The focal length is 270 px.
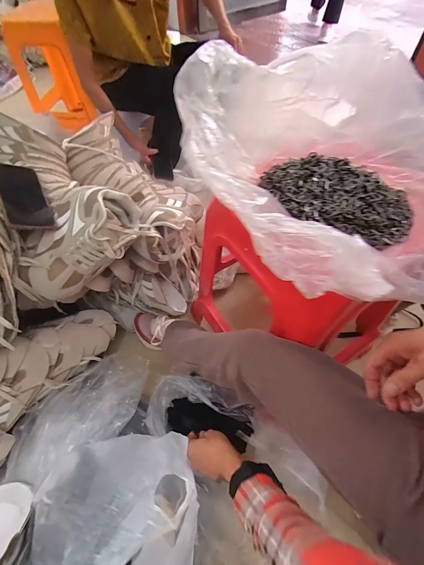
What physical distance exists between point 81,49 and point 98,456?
1.090 metres

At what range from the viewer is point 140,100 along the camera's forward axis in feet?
3.383

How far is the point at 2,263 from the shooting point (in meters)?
0.451

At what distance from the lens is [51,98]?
153.7 cm

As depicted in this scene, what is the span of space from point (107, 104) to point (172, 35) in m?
1.426

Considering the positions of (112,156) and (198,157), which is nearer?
(198,157)

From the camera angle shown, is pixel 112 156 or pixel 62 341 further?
pixel 112 156

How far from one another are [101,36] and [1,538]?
1.232 m

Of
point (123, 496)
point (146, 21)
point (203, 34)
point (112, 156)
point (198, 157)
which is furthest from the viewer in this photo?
point (203, 34)

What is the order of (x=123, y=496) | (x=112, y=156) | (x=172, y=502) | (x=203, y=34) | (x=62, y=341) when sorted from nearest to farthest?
(x=123, y=496), (x=172, y=502), (x=62, y=341), (x=112, y=156), (x=203, y=34)

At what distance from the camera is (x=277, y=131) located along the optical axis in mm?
417

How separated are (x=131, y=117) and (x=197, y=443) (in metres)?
1.312

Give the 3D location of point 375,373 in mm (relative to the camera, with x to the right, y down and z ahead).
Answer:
(204, 115, 343)

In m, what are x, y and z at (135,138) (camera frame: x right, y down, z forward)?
(-0.268, -0.503, 0.956)

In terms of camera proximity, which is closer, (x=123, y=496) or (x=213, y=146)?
(x=213, y=146)

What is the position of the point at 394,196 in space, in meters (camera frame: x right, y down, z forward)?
(0.283, -0.133, 0.427)

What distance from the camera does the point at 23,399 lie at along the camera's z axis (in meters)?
0.553

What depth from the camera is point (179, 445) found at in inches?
18.10

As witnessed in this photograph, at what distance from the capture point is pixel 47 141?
600 millimetres

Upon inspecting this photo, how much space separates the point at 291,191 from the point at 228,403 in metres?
0.456

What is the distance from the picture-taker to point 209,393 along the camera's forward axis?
0.608 m

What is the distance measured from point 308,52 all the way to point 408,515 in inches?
23.59

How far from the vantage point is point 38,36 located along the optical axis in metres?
1.016
